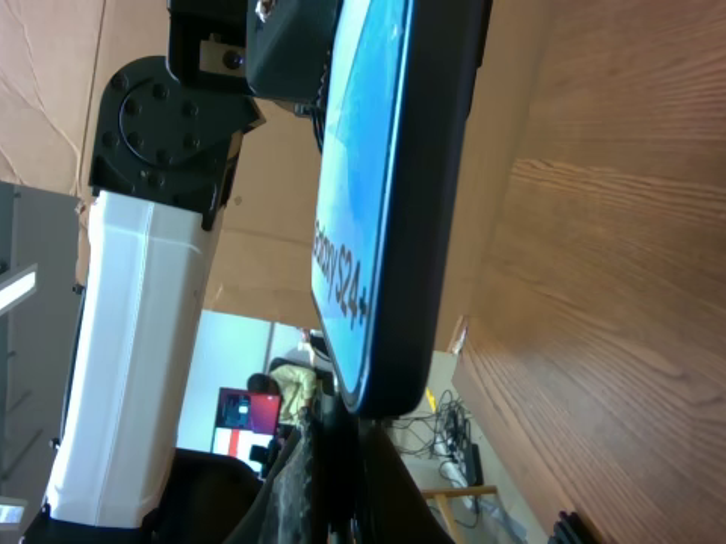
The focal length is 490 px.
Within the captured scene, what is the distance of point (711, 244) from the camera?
0.43 m

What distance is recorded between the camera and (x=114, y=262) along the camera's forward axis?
240 mm

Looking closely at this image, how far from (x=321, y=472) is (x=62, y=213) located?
13.012ft

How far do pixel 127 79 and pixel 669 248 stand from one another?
0.48 metres

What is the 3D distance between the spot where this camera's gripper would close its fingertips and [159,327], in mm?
189

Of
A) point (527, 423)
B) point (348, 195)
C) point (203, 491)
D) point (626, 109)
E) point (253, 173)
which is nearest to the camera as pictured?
point (348, 195)

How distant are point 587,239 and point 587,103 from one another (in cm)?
19.3

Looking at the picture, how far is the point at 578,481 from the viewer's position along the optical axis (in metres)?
0.55

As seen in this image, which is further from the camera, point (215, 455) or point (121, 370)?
point (215, 455)

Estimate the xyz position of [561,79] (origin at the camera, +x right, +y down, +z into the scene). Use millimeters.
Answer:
(295, -287, 729)

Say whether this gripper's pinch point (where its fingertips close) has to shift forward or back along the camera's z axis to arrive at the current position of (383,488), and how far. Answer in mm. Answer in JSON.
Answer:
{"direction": "back", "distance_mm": 27}

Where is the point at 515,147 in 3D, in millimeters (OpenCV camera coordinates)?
(259, -213, 839)

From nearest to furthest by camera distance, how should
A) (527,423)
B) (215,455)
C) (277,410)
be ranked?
(215,455), (527,423), (277,410)

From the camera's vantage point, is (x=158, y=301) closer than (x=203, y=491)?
Yes

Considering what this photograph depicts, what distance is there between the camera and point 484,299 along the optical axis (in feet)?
2.80

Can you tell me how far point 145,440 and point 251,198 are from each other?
22.95 inches

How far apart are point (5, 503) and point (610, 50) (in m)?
3.97

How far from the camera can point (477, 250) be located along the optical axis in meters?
0.88

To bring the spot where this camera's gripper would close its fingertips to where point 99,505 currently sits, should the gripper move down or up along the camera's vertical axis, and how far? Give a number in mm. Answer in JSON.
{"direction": "down", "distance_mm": 93}

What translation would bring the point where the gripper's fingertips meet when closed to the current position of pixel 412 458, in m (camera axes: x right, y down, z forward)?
(0.327, 1.207, 3.176)

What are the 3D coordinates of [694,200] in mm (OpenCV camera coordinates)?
(309, -67, 458)

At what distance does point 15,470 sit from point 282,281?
4.27 metres

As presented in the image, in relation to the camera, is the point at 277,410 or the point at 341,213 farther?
the point at 277,410

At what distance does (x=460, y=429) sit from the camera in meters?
2.71

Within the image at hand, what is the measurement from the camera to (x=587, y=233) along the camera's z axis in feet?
1.99

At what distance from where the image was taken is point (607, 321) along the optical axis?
0.55 meters

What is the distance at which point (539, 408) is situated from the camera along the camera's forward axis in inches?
25.36
